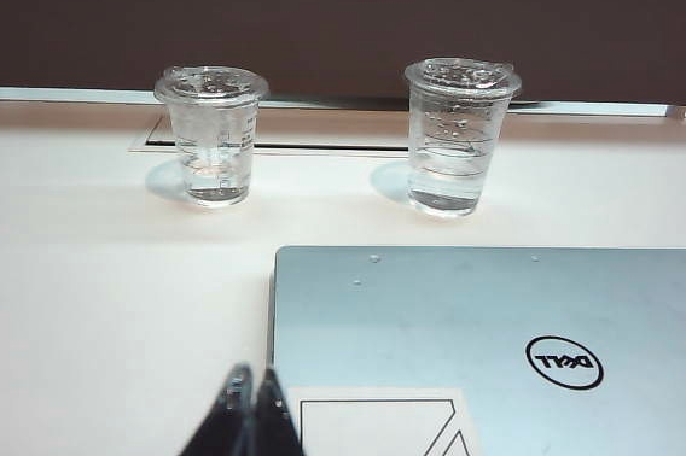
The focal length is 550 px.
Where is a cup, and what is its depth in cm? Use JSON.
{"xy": [459, 94], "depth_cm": 43.3}
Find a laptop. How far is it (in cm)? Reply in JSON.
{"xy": [558, 342], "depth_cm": 32.4}
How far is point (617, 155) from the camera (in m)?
0.633
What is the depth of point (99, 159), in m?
0.575
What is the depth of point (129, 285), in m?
0.389
